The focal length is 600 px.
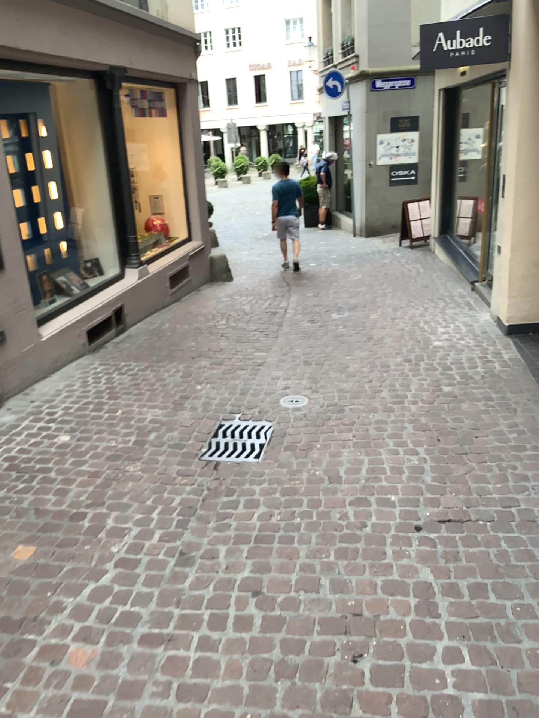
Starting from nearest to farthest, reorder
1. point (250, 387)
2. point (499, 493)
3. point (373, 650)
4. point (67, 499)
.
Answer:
1. point (373, 650)
2. point (499, 493)
3. point (67, 499)
4. point (250, 387)

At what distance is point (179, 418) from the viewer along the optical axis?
13.5 feet

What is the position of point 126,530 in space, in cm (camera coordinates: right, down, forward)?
(-66, 84, 282)

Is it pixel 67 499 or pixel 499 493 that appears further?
pixel 67 499

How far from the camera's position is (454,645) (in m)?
2.03

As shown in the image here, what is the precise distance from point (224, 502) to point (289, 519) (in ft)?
1.24

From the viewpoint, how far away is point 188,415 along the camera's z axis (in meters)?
4.16

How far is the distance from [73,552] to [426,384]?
2.73m

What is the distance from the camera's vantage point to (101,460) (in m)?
3.53

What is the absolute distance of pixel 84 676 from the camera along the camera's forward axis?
2.02m

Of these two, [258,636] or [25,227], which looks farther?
[25,227]

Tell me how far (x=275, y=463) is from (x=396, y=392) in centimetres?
126

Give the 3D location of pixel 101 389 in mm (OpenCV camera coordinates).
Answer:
(-1274, 295, 4590)

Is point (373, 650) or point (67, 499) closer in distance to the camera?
point (373, 650)

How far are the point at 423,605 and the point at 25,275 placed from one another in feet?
12.3

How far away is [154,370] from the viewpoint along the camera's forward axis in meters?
5.00

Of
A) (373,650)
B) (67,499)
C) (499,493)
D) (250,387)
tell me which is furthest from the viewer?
(250,387)

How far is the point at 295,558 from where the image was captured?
2551 millimetres

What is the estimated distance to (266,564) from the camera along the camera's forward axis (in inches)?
99.6

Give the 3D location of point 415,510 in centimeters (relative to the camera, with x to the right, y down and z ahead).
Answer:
(69, 75, 282)

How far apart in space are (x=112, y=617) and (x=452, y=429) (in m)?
2.24

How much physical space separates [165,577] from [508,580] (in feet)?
4.44

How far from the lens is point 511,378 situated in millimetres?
4371
